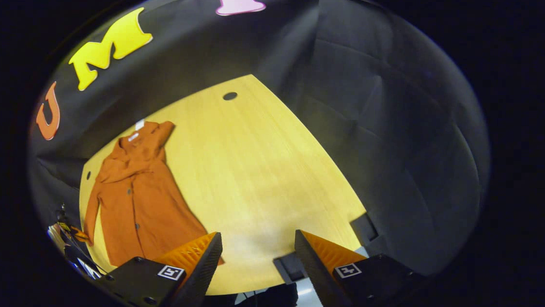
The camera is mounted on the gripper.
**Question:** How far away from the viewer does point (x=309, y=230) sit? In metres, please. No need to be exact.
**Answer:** Around 0.28 metres

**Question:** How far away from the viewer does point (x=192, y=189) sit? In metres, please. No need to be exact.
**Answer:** Around 0.33 metres

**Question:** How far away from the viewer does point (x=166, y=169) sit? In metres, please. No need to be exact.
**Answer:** Around 0.34 metres

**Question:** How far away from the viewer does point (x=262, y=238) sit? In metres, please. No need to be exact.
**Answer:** Around 0.27 metres

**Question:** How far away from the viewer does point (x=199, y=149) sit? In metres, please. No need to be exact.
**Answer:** Around 0.40 metres

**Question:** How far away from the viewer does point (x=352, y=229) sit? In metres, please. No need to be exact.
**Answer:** Around 0.27 metres

